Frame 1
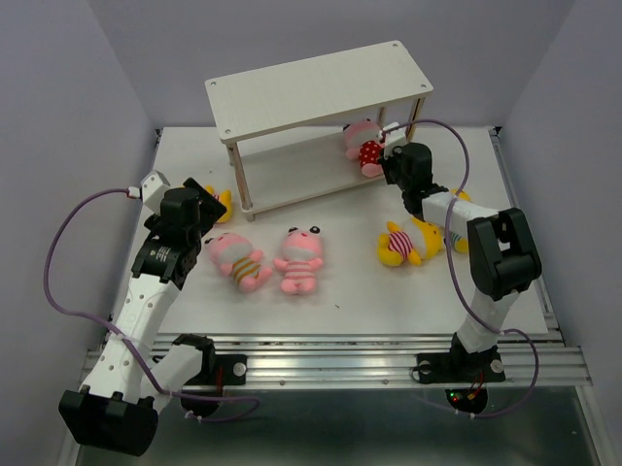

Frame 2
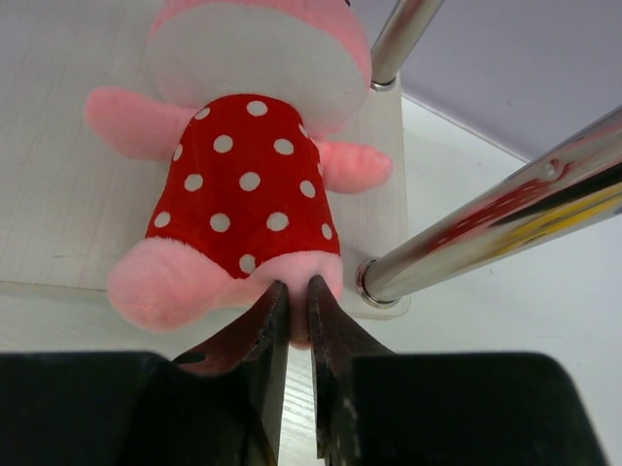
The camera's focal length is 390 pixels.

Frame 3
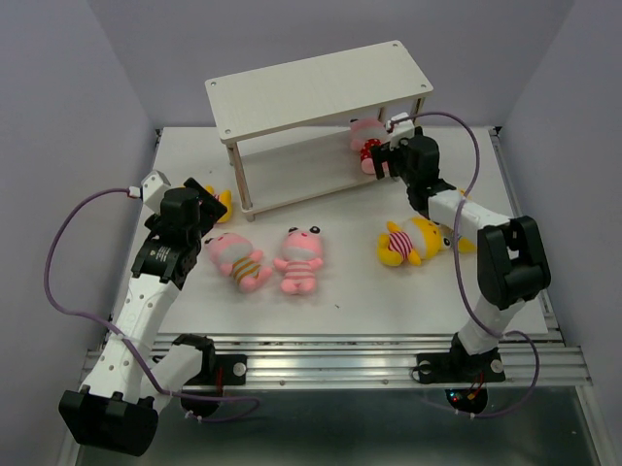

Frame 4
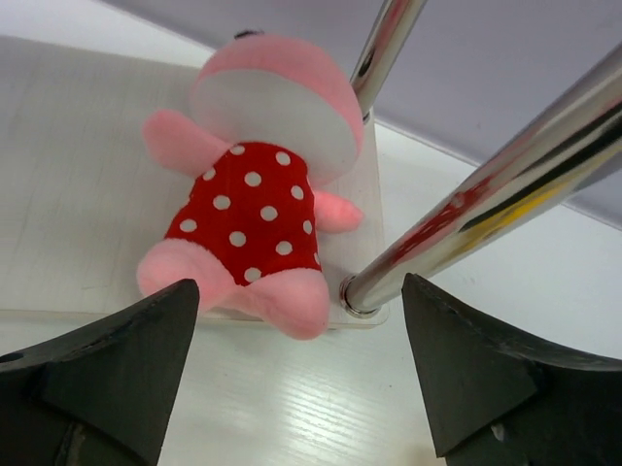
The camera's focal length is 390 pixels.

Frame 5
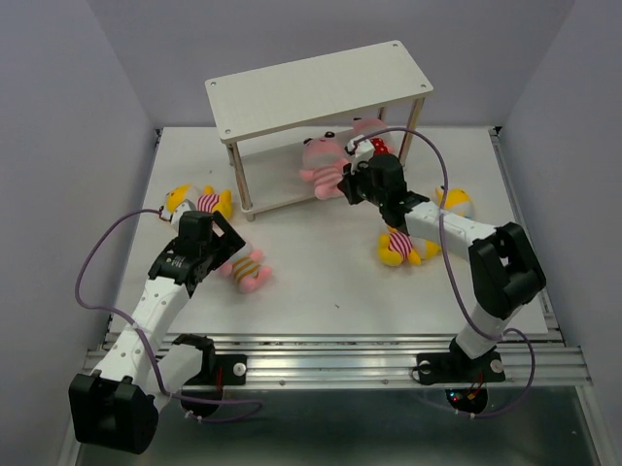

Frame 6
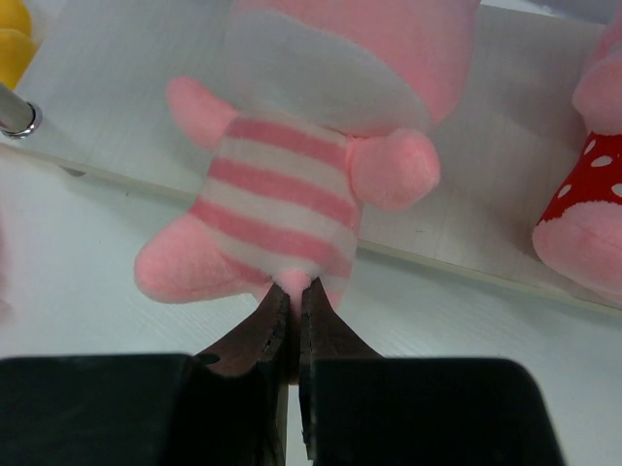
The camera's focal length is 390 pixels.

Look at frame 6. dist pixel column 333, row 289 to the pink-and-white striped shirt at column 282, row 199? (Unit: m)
0.040 m
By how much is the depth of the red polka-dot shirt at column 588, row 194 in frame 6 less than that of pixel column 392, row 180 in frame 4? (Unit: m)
0.223 m
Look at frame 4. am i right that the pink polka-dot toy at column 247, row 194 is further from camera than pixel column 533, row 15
nope
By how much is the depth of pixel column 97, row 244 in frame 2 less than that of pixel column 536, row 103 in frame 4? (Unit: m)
0.168 m
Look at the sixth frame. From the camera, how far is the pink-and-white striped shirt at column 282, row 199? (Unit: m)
0.145 m
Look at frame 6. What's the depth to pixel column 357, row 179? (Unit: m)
0.150 m
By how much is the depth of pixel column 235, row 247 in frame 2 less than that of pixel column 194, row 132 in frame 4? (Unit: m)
0.059 m
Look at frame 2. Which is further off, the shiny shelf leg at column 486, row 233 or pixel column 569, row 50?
pixel column 569, row 50
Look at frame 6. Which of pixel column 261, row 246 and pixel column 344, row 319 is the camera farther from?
pixel column 344, row 319
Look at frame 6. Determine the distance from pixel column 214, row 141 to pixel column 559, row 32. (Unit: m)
0.255 m
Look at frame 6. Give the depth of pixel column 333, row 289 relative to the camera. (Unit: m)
0.152 m
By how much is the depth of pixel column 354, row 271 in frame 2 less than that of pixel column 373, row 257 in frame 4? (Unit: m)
0.048 m
